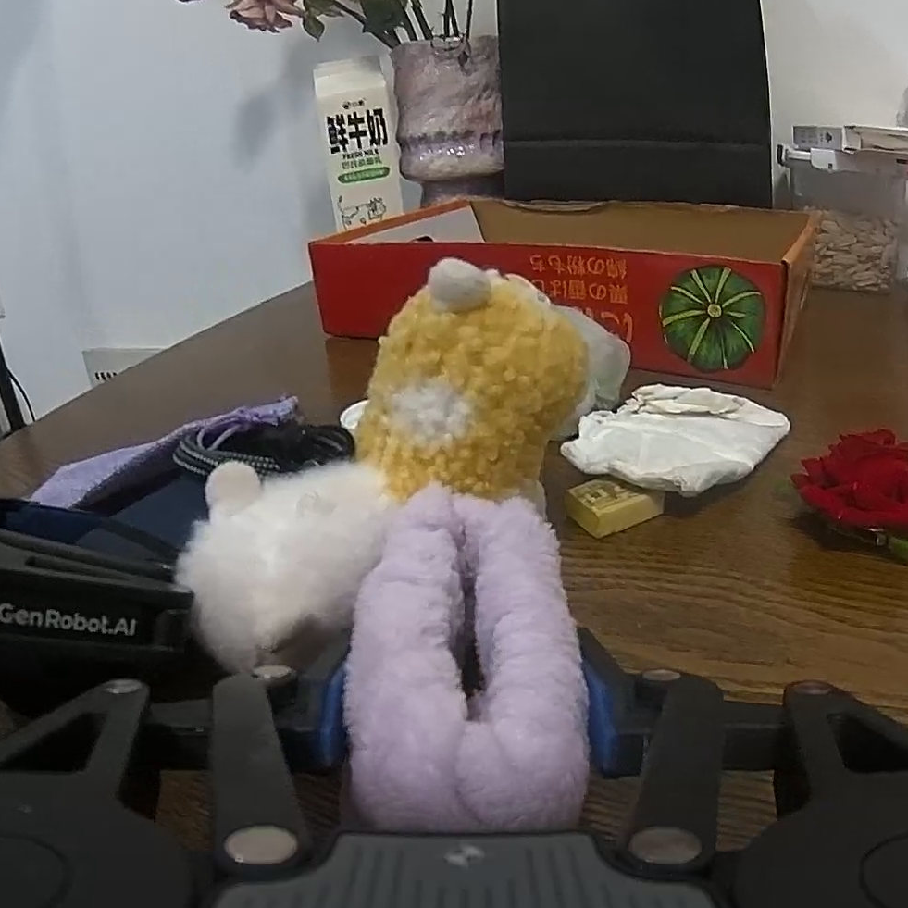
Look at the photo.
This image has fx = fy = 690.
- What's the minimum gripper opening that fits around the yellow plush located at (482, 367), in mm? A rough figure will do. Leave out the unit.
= 51
